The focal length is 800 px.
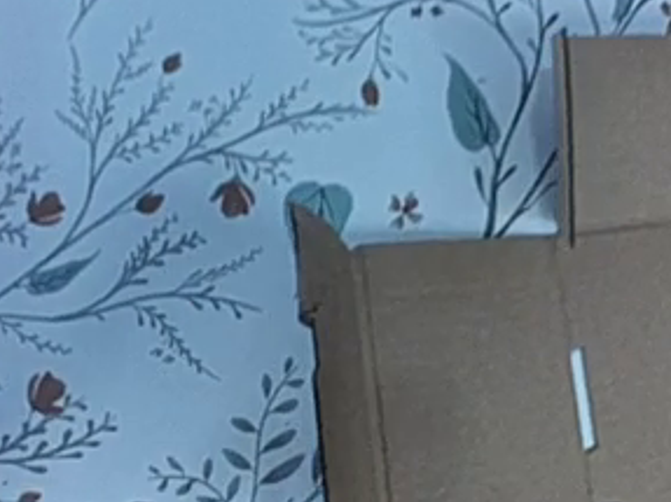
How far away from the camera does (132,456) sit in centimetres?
21.1

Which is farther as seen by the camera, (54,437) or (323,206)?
(323,206)

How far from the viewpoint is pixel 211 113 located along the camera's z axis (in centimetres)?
23.3

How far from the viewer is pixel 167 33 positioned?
238mm

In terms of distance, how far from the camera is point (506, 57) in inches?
9.68

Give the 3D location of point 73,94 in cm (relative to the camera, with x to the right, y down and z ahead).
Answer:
(-8.0, -4.6, 23.1)

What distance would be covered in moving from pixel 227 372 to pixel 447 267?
0.07m

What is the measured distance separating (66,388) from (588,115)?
17.1 cm

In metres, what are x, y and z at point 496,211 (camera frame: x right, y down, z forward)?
(0.048, -0.012, 0.234)

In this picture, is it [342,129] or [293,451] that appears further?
[342,129]

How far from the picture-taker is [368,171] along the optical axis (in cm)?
23.4

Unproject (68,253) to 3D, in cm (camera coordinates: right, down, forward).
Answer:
(-7.6, 0.2, 22.1)

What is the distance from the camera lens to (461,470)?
0.712 feet

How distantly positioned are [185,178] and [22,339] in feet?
0.22

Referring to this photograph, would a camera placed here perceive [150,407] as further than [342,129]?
No

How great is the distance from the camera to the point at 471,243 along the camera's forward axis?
23.1 cm

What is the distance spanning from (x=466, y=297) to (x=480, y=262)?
11 millimetres

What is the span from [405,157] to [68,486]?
0.447 feet

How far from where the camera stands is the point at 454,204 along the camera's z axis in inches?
9.20

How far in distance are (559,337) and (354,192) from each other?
0.07 m

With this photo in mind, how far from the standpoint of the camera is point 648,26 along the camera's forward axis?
25.3 centimetres
